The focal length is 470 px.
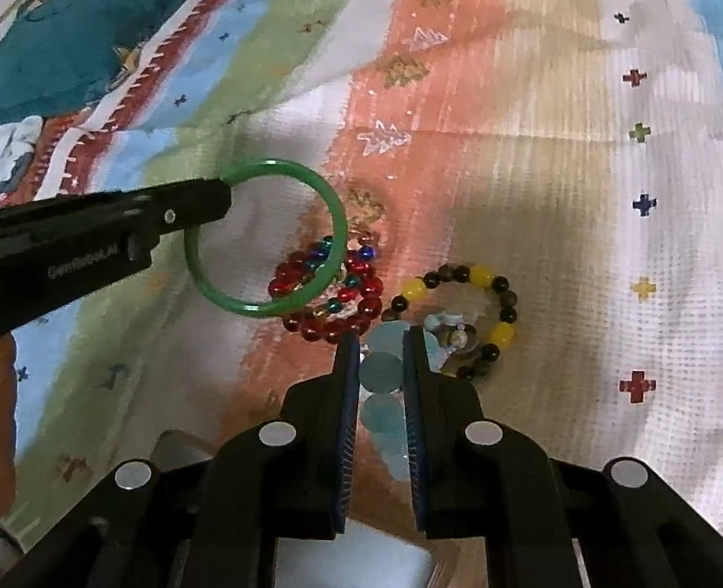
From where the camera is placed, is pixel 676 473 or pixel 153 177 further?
pixel 153 177

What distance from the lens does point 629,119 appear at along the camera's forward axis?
0.901ft

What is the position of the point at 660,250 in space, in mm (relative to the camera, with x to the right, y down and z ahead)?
(175, -21, 235)

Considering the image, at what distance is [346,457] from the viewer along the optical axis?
84 millimetres

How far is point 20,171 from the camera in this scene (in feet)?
1.71

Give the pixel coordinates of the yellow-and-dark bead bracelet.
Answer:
(481, 299)

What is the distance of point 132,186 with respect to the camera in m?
0.41

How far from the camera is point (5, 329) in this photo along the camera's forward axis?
0.312ft

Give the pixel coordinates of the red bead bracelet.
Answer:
(329, 299)

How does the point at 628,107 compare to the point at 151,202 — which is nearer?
the point at 151,202

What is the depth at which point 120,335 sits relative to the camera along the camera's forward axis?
0.33m

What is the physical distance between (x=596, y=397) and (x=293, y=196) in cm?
25.0

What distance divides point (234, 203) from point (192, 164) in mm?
70

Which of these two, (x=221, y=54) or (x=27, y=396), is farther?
(x=221, y=54)

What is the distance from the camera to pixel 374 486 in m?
0.24

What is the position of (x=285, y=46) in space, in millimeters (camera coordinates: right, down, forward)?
(-85, -261, 446)

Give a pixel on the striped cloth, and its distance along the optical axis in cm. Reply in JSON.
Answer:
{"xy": [692, 193], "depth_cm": 23.4}

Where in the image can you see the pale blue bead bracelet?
(384, 367)

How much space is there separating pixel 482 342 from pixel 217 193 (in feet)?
0.52

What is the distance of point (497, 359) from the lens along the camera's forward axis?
9.65 inches

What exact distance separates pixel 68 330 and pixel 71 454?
116mm
